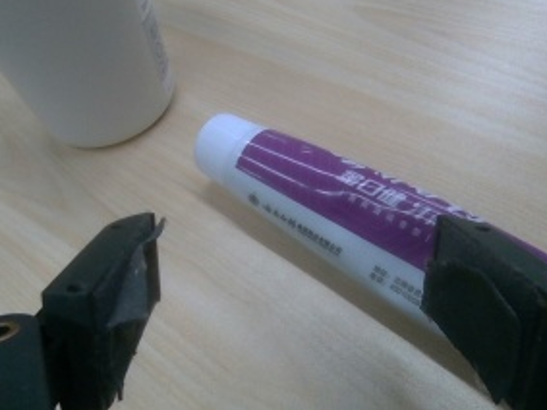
**Let me check the distance from pixel (374, 109) to the purple toothpaste tube at (346, 204).**
8 centimetres.

**Is pixel (329, 24) or the purple toothpaste tube at (346, 204) the nearer one?**
The purple toothpaste tube at (346, 204).

**Looking at this photo, is pixel (319, 89) or pixel (101, 62) farther from where the picture was taken?**
Pixel (319, 89).

**How far away does pixel (374, 109) sit from the point where this was shot?**
20 centimetres.

**Give me the depth of pixel (312, 140).**
19 centimetres.

**Does pixel (225, 45) fall at a range of less than 40 centimetres from the camera? True or false?**
True.

